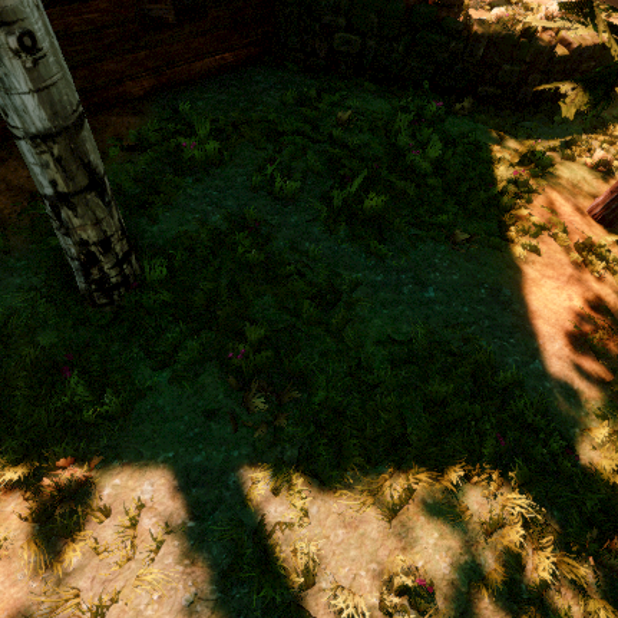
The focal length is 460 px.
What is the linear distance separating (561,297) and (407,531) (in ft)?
10.6

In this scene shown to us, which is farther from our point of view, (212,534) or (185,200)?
(185,200)

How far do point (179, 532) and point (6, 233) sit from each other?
3600 millimetres

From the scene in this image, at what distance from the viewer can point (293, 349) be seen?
14.6ft

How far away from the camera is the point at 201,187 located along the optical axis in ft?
18.6

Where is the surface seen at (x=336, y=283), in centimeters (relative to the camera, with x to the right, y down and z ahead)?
(30, -30, 497)

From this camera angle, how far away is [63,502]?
11.4 feet

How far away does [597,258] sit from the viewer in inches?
217

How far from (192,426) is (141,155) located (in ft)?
12.3

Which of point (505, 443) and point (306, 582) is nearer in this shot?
point (306, 582)

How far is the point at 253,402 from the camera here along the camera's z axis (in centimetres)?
412

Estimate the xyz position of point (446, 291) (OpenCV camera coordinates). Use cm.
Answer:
(154, -21, 505)

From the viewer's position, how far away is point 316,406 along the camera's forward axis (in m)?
4.03

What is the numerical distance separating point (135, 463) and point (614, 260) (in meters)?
5.91

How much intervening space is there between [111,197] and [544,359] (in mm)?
4388

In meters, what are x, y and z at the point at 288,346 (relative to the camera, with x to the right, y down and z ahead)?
(-0.18, 0.34, 4.47)

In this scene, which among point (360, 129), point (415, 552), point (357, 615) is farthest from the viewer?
point (360, 129)

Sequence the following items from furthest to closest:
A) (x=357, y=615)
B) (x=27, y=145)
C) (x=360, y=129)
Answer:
(x=360, y=129), (x=357, y=615), (x=27, y=145)

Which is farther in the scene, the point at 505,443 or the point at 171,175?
the point at 171,175

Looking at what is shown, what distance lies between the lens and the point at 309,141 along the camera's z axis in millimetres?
6457

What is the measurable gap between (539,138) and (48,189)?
706 cm

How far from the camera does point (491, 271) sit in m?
5.29

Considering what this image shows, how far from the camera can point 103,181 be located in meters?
3.56
